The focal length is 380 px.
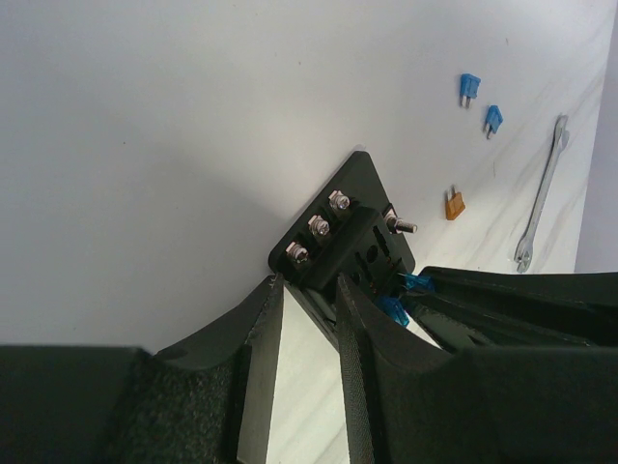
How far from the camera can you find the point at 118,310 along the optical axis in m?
0.113

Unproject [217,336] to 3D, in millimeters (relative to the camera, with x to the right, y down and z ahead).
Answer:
(-21, 23, 85)

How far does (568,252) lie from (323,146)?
20.27 inches

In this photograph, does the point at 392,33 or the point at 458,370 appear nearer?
the point at 458,370

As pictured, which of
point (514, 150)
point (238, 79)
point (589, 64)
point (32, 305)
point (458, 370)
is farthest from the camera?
point (589, 64)

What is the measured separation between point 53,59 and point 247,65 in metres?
0.058

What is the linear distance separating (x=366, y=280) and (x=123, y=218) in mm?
100

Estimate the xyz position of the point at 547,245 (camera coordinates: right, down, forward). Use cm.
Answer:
(27.8, 1.3, 43.8)

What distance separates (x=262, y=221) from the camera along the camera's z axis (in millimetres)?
145

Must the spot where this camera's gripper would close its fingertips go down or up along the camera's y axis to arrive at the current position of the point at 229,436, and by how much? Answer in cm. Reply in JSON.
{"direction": "down", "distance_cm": 1.7}

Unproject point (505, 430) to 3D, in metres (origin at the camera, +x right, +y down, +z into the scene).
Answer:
(0.016, 0.016, 0.030)

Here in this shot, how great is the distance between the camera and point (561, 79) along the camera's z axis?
376 mm

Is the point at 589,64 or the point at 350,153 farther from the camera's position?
the point at 589,64

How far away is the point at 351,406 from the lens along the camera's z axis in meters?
0.092

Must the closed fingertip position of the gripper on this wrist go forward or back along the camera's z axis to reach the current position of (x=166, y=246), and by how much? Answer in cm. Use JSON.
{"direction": "back", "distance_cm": 2.9}

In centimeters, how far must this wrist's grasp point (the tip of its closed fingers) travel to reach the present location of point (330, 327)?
3.3

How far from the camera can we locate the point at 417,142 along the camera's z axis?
0.211 meters

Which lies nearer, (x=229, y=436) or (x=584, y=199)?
(x=229, y=436)

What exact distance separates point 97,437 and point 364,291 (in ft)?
0.462

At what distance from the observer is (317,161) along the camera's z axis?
16.0 centimetres

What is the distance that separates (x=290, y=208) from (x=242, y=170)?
27mm

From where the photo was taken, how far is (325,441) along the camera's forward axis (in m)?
0.198

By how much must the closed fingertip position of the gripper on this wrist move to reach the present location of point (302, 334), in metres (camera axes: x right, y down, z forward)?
(0.004, 0.028, 0.022)

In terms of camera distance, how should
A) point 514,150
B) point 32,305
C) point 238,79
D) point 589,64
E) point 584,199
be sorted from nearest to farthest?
1. point 32,305
2. point 238,79
3. point 514,150
4. point 589,64
5. point 584,199

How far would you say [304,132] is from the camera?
15.3 cm

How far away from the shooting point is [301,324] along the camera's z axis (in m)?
0.170
